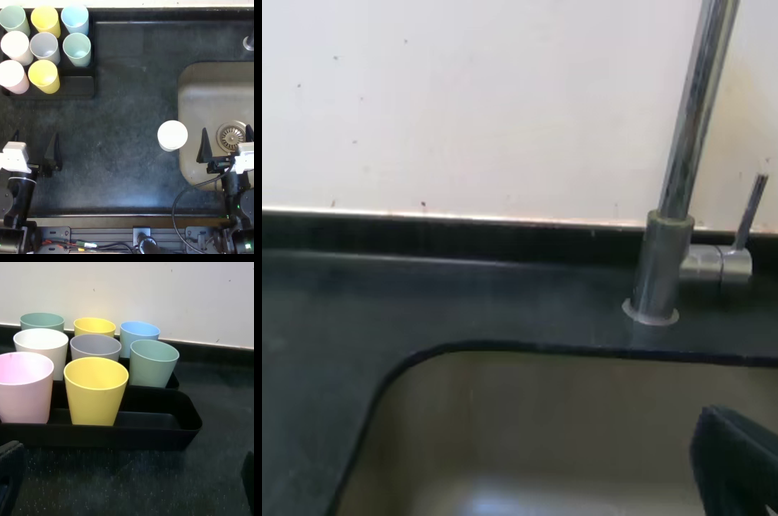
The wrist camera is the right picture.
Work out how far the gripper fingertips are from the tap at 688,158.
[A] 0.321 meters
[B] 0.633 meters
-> [A]
